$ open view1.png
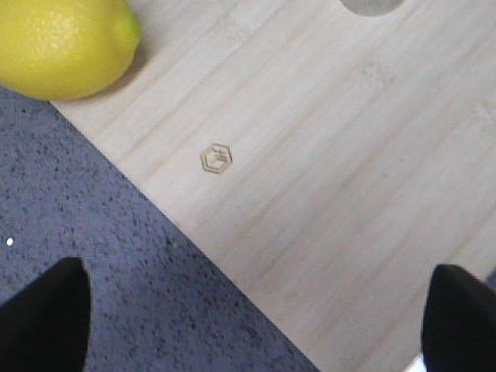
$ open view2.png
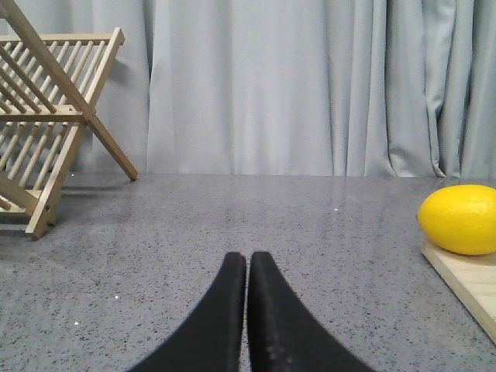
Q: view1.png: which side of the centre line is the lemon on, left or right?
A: Left.
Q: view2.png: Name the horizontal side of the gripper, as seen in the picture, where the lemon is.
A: Right.
